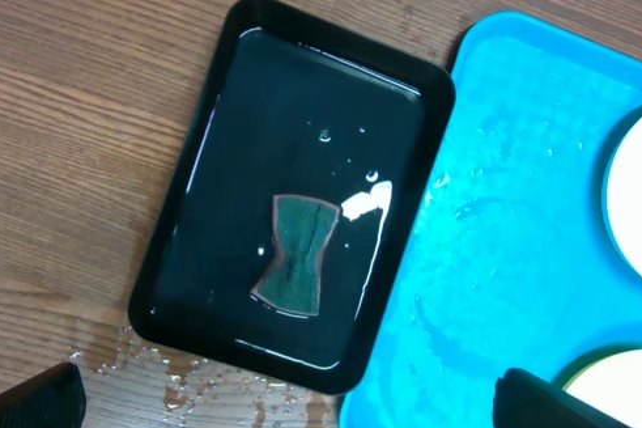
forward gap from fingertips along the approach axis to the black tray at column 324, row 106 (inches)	12
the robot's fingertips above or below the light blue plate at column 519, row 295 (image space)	below
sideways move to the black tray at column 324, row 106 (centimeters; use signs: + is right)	3
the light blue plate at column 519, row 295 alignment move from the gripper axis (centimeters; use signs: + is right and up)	(21, -14)
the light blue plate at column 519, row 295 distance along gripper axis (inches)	10
